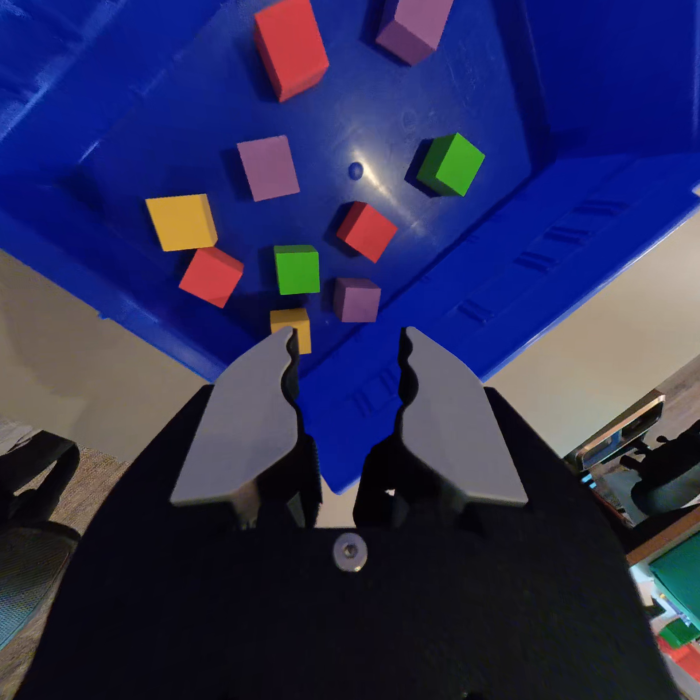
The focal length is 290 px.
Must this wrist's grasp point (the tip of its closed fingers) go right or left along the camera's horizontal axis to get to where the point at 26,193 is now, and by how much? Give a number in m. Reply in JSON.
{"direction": "left", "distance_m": 0.142}

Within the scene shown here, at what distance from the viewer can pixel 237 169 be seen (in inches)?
6.59

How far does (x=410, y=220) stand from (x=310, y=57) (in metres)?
0.106

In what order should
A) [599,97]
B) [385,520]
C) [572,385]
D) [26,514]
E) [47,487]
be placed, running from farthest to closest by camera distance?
[47,487], [26,514], [572,385], [599,97], [385,520]

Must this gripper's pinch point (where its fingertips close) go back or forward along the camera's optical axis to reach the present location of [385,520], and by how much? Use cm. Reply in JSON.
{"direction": "back", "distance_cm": 4.2}

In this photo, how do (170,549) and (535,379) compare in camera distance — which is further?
(535,379)

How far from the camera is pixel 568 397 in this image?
0.375 metres

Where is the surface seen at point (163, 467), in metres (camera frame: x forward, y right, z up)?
(0.067, -0.043, -0.027)

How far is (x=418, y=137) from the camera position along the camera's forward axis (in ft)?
0.611

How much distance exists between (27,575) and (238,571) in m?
0.407

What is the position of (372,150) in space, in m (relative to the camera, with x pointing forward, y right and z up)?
(0.182, 0.014, 0.124)

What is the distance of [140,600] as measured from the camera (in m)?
0.044

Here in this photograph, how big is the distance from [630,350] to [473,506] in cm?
44.5

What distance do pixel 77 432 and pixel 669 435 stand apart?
11.116ft

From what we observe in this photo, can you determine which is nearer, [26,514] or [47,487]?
[26,514]

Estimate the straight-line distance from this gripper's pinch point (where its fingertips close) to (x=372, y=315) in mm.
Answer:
67

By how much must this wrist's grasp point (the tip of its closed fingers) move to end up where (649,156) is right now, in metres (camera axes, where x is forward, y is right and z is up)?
(0.030, 0.178, 0.107)

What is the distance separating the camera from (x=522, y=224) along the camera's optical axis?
0.666 ft

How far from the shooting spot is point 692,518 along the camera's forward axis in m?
1.018

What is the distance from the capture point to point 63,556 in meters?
0.284

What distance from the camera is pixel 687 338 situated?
0.389 m

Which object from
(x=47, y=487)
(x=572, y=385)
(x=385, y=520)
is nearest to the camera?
(x=385, y=520)

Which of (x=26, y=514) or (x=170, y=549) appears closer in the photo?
(x=170, y=549)

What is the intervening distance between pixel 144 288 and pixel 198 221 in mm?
45

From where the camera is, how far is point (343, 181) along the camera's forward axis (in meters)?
0.186

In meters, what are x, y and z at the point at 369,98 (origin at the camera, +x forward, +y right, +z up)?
(0.170, 0.011, 0.145)

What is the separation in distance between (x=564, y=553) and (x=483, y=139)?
0.236 meters
